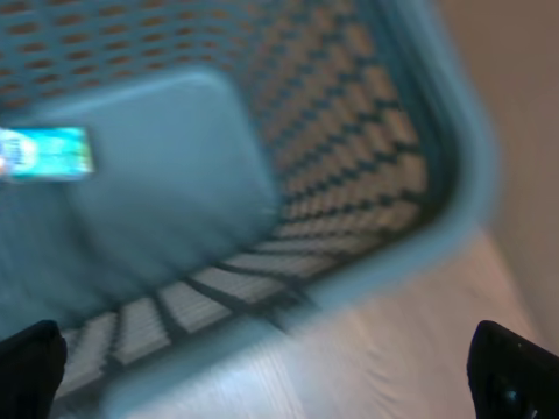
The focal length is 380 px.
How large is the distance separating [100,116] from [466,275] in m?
0.535

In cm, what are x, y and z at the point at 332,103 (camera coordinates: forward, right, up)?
(32.7, 4.5, 9.1)

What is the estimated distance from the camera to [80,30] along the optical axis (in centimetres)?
31.3

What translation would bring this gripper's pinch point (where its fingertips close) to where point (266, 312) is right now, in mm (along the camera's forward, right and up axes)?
(87, 2, -16)

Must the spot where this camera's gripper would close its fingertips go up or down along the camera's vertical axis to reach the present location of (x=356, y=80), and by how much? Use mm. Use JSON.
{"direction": "up", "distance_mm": 133}

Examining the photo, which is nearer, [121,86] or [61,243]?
[61,243]

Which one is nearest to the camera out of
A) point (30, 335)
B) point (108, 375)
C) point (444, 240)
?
point (30, 335)

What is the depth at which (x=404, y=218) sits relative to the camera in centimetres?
26.3

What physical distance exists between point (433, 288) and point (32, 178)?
51.4 centimetres

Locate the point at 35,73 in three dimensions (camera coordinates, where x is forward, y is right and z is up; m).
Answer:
(0.334, -0.228, 0.127)

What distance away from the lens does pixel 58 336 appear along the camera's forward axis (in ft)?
0.298

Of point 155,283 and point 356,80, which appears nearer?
point 356,80

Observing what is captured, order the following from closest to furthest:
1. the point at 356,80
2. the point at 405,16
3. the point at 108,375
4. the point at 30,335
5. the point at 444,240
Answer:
the point at 30,335
the point at 108,375
the point at 444,240
the point at 405,16
the point at 356,80

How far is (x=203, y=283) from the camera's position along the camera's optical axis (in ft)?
1.078

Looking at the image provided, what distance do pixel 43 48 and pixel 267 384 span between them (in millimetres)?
417

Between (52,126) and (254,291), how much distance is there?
1.015 feet

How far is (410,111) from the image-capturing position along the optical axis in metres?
0.264

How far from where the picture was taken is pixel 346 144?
1.082ft

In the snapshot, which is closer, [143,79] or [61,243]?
[61,243]

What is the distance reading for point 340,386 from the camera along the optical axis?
18.64 inches

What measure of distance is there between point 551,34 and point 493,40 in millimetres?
67

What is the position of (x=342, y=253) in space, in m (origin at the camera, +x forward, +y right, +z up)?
(0.239, 0.039, -0.027)

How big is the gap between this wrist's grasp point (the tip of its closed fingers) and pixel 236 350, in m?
0.085

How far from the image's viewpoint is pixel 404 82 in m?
0.261

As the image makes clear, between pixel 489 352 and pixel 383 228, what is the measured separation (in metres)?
0.190

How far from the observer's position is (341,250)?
0.248 meters

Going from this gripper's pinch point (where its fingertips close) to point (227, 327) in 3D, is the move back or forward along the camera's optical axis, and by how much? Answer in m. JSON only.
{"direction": "forward", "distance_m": 0.084}
